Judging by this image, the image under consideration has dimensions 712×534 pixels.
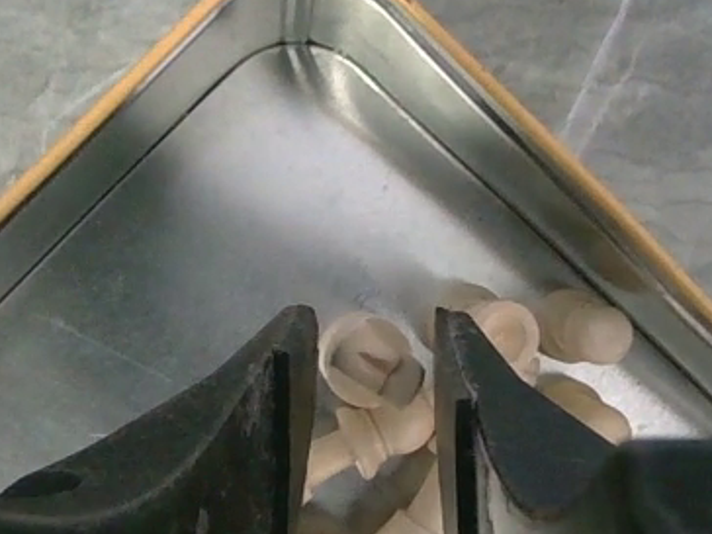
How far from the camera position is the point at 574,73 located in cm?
19.1

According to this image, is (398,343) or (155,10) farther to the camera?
(155,10)

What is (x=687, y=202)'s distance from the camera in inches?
7.62

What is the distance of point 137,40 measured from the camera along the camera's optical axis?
18.2 cm

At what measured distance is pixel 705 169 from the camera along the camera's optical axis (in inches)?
7.64

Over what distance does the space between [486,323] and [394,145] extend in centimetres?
4.5

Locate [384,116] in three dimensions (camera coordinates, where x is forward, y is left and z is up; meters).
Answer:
(0.183, -0.006, 0.033)

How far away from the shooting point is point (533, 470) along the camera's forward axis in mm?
78

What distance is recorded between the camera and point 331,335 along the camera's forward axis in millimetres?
163

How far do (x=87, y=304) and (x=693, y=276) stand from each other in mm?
134

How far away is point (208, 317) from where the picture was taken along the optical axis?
0.180 meters

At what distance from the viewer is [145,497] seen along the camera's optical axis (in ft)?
0.235

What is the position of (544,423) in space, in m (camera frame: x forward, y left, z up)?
(0.091, -0.020, -0.017)

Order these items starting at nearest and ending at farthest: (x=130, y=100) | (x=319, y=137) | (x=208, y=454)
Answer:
(x=208, y=454) < (x=130, y=100) < (x=319, y=137)

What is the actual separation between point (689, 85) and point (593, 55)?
0.080ft

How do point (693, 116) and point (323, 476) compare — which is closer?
point (323, 476)

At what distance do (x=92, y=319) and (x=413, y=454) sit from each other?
0.071 meters

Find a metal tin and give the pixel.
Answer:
(110, 147)
